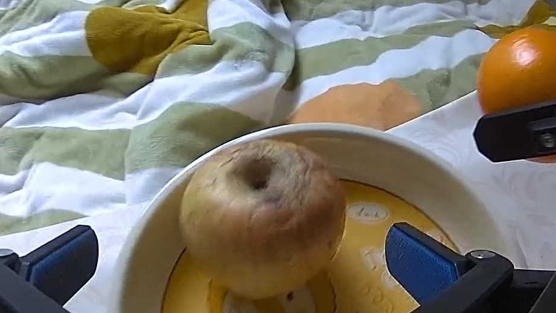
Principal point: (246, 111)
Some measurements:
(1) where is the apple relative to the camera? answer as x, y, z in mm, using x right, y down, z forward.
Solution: (8, 31, 170)
